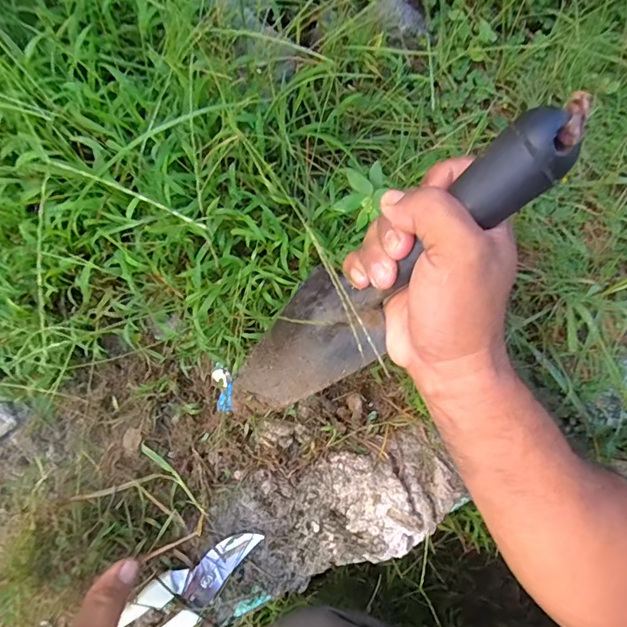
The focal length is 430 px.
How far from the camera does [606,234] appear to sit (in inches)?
15.33

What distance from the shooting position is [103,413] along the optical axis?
0.372 metres

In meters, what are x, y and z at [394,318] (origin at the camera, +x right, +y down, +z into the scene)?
(0.047, 0.004, 0.242)

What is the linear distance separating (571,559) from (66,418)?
1.256 ft

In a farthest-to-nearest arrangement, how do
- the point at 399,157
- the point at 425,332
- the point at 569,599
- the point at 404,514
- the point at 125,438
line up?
1. the point at 399,157
2. the point at 125,438
3. the point at 404,514
4. the point at 569,599
5. the point at 425,332

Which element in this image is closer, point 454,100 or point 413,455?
point 413,455

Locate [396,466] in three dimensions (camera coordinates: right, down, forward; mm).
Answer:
(71, 130, 345)

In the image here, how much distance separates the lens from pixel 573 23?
1.387 ft

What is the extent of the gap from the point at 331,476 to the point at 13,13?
1.277ft

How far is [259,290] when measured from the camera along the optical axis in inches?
13.16

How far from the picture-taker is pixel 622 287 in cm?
36.0

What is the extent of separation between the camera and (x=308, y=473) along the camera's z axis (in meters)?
0.344

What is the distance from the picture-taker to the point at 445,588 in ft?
1.674

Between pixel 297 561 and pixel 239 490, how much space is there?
0.238ft

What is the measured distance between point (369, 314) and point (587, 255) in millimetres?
267

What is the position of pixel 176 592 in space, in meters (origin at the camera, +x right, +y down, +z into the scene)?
(-0.102, 0.211, 0.317)

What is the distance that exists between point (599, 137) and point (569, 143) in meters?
0.308

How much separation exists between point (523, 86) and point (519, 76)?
0.034 feet

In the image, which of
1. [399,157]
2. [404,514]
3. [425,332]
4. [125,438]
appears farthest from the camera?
[399,157]

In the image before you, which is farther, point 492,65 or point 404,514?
point 492,65

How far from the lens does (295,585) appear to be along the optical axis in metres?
0.326

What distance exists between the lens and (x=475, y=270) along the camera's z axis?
185 mm

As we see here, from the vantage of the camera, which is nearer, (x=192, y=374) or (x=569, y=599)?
(x=569, y=599)
